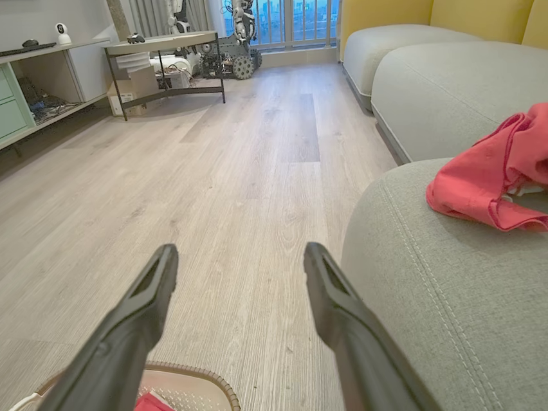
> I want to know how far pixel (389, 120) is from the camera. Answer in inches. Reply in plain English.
Close to 52.3 inches.
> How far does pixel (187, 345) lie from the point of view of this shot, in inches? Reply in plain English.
Its depth is about 25.8 inches.
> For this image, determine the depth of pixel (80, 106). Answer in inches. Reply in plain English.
Approximately 75.7 inches.
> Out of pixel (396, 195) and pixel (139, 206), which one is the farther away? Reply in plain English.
Pixel (139, 206) is further.
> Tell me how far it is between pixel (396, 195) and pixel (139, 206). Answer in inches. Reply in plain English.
The distance is about 37.6 inches.
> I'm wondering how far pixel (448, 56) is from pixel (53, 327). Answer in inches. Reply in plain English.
I get 57.0 inches.
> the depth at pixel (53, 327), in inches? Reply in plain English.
Maybe 27.6 inches.
